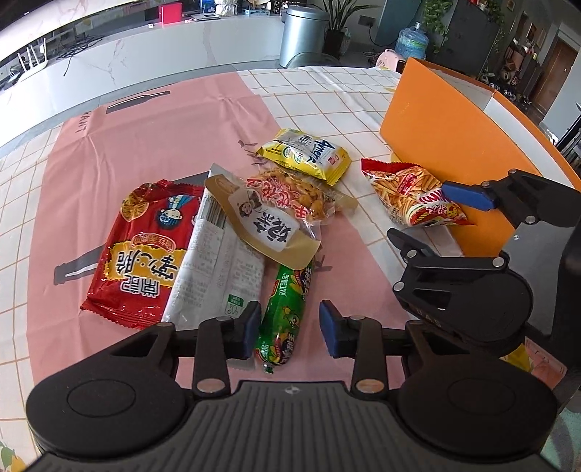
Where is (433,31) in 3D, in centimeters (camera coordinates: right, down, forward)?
(132.2, -196.2, 167.7)

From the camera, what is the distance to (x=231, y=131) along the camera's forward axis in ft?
0.923

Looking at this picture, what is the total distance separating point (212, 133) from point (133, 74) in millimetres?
1378

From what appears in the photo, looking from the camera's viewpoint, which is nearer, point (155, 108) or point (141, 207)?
point (141, 207)

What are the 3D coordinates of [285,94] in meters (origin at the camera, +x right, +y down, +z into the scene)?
(-0.009, -0.210, 0.345)

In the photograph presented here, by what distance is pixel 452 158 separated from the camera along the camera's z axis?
22.4 centimetres

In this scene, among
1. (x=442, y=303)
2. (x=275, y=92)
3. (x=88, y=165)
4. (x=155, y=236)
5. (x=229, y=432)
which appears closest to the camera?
(x=229, y=432)

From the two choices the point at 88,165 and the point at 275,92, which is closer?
the point at 88,165

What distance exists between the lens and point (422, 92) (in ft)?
0.765

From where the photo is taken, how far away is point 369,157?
0.290 m

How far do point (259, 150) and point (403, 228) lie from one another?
0.515 feet

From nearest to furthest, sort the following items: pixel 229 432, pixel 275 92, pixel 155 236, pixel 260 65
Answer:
pixel 229 432 → pixel 155 236 → pixel 275 92 → pixel 260 65

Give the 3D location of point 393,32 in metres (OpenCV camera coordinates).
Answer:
(0.941, -1.942, 1.803)

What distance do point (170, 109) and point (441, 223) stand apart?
1.118 feet

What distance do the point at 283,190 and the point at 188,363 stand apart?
137mm

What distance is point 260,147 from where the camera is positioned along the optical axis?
0.819 ft

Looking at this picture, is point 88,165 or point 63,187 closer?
point 63,187

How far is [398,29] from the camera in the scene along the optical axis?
179.0 cm

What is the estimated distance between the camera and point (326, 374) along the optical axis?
15.9 cm

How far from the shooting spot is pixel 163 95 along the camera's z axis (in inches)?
12.49

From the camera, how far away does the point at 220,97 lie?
32.2 cm

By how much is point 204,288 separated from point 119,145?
22.4 cm

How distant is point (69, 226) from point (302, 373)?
23.5cm
